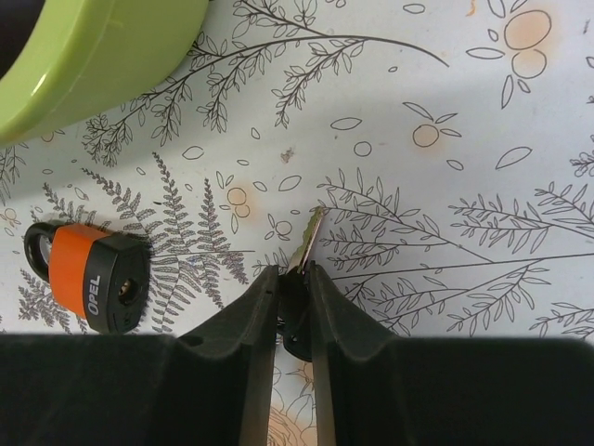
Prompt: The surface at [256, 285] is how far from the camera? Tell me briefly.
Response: Somewhere near 4.7 in.

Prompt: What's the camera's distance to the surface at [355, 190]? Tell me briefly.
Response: About 5.5 in from the camera.

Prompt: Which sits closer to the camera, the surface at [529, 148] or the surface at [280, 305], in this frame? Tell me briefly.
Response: Pretty sure it's the surface at [529, 148].

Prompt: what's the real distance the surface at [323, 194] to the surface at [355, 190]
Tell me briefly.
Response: Looks like 0.5 in.

